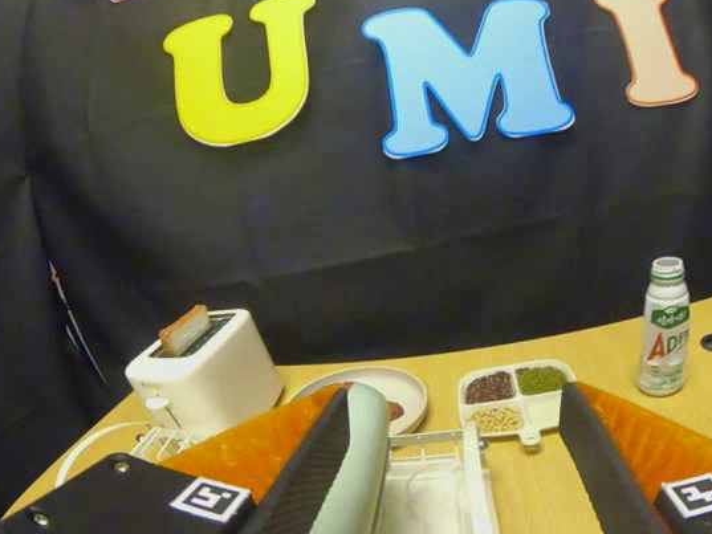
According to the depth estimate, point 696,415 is 35.1 cm from the camera.
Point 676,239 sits 69.3 cm from the camera.
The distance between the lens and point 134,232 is 83.2 cm.
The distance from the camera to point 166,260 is 83.6 cm.
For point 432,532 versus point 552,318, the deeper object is point 552,318.
